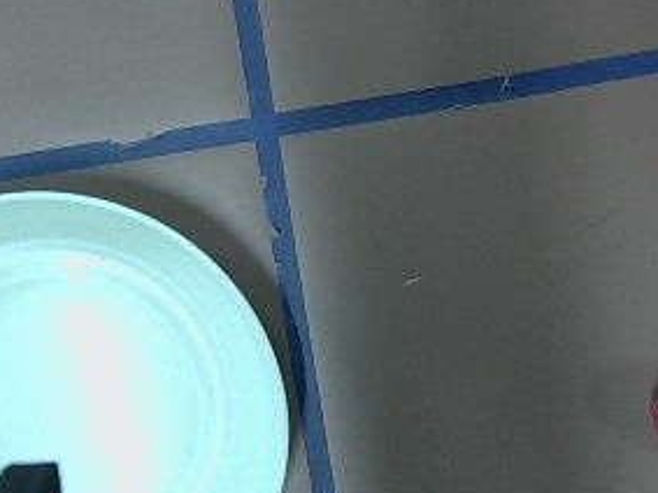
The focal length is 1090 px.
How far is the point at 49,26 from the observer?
1.430ft

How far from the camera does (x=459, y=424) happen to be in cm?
47.0

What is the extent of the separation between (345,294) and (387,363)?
3.5cm

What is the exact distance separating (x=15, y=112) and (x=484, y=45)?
7.60 inches

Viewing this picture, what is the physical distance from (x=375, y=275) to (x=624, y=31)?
0.462ft

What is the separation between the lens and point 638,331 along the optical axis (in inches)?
18.18

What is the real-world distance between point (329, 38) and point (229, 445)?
175mm

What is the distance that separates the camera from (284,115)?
443 mm

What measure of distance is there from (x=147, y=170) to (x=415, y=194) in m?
0.111

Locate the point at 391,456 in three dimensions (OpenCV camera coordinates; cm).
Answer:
(2.7, 9.1, 47.3)

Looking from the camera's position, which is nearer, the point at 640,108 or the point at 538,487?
the point at 640,108

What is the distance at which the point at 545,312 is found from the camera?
18.10 inches

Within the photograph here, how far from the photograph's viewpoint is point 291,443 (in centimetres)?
47.1

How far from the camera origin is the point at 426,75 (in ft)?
1.444

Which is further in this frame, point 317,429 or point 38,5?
point 317,429

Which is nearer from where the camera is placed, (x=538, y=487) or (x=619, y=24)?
(x=619, y=24)

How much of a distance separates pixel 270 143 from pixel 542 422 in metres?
0.167

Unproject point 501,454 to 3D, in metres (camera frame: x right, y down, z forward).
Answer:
(0.074, 0.090, 0.472)

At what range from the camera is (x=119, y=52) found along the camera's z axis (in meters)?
0.438

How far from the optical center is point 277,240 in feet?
1.488

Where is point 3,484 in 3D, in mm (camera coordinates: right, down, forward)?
(-41, 30, 137)
